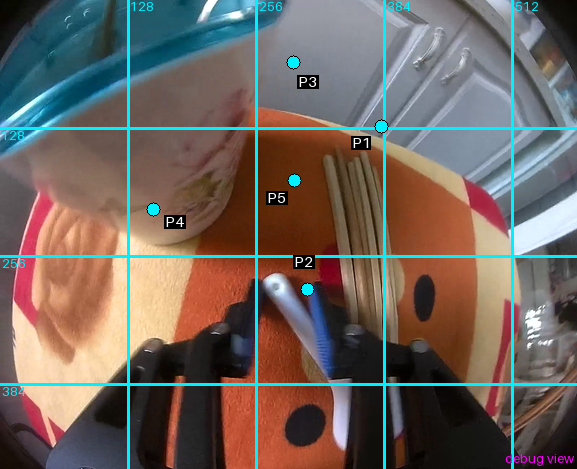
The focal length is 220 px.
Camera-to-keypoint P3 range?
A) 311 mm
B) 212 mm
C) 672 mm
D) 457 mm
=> A
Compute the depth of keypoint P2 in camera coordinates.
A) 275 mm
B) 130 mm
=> B
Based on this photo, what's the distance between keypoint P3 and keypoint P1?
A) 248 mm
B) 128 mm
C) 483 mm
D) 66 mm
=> A
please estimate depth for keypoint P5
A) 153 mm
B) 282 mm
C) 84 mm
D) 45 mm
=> A
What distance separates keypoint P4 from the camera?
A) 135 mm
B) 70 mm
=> B
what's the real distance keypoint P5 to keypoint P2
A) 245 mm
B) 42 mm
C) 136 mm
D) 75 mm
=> D
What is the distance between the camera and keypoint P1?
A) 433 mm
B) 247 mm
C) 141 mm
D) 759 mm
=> A
